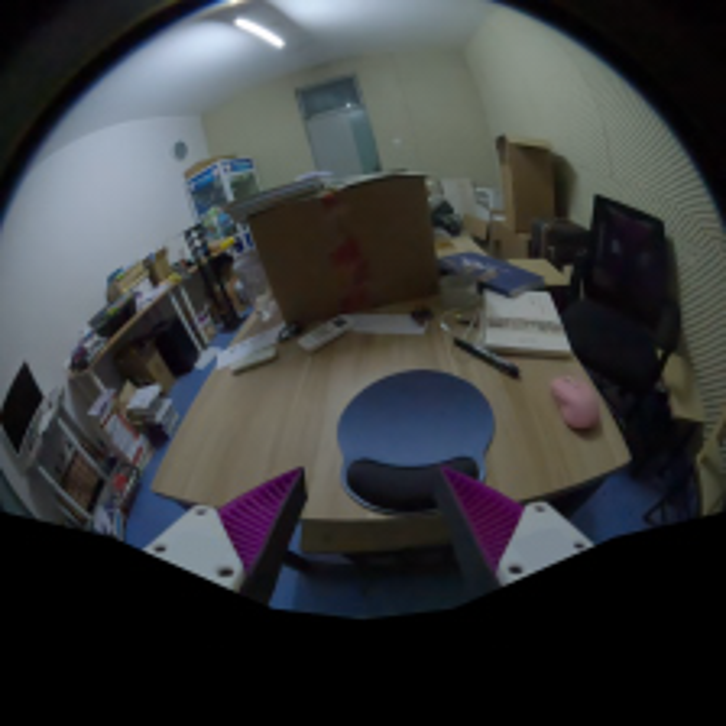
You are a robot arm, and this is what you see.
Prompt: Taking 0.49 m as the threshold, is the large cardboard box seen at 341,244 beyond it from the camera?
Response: Yes.

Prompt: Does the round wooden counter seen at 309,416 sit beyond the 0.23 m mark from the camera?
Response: Yes.

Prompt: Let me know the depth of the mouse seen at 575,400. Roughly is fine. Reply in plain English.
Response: In this image, the depth of the mouse seen at 575,400 is roughly 0.32 m.

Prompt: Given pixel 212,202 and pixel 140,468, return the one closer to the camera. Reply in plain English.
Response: Of pixel 212,202 and pixel 140,468, the lower depth value goes to pixel 140,468.

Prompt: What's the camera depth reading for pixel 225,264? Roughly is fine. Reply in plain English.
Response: Pixel 225,264 has a depth from the camera of 2.86 m.

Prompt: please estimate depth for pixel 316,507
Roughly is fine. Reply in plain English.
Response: In camera coordinates, pixel 316,507 has a depth of 0.33 m.

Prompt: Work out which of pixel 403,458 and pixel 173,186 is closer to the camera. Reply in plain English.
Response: In this photo, of pixel 403,458 and pixel 173,186, the one closer to the camera is pixel 403,458.

